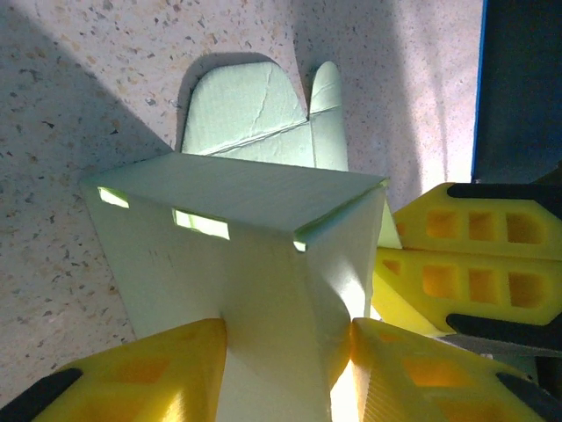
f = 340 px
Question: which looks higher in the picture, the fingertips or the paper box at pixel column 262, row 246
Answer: the paper box at pixel column 262, row 246

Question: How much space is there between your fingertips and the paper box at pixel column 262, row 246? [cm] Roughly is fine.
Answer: 4

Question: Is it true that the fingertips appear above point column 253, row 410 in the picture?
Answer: yes

